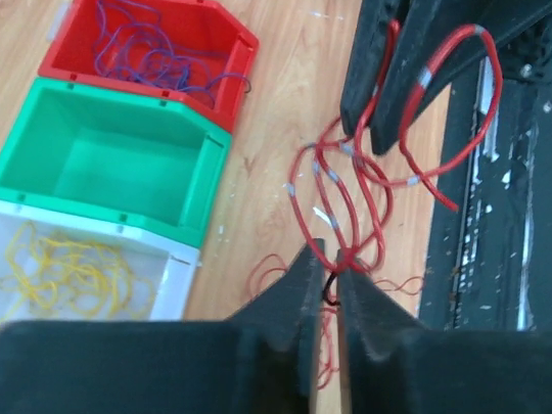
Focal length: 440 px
(1) Pixel 216,358 vs pixel 37,50: is the first one nearer the camera? (yes/no)
Solution: yes
(2) The green bin at 198,169 vs pixel 502,1: is the first one nearer the camera? (yes/no)
Solution: no
(3) Is the gap between the camera and the red bin at 232,63 smaller than 20 cm? (yes/no)
Solution: no
(4) For this image, determine the depth of pixel 272,140.
Solution: ~49.0 cm
